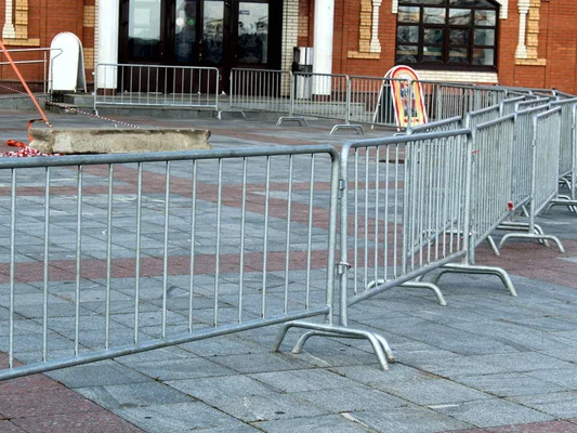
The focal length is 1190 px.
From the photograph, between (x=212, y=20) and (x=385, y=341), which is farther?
(x=212, y=20)

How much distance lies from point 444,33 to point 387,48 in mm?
1938

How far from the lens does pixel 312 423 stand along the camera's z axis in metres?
5.17

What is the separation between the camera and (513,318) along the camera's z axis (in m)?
7.51

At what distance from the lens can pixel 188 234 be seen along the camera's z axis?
8.60 meters

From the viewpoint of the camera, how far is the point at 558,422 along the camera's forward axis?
5.31m

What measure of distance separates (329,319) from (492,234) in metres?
4.91

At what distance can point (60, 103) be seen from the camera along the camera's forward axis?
27.1 metres

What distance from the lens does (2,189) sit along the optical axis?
793 centimetres

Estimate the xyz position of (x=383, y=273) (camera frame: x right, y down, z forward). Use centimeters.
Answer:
(60, 36, 747)

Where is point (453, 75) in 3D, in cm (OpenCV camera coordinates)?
(475, -407, 3436)

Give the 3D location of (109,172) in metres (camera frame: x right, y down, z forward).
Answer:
(-0.78, -0.19, 5.25)

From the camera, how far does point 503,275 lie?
8353mm

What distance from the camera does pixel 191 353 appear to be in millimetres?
6345

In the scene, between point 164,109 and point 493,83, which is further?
point 493,83

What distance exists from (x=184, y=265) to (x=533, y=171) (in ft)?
11.7

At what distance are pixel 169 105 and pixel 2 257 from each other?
62.5 feet

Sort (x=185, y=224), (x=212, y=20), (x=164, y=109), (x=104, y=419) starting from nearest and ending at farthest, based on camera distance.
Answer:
1. (x=104, y=419)
2. (x=185, y=224)
3. (x=164, y=109)
4. (x=212, y=20)

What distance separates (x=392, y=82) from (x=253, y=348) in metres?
15.9

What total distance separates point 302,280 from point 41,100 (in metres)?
20.8

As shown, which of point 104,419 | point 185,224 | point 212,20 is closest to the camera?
point 104,419

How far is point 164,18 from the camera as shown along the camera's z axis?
103 ft
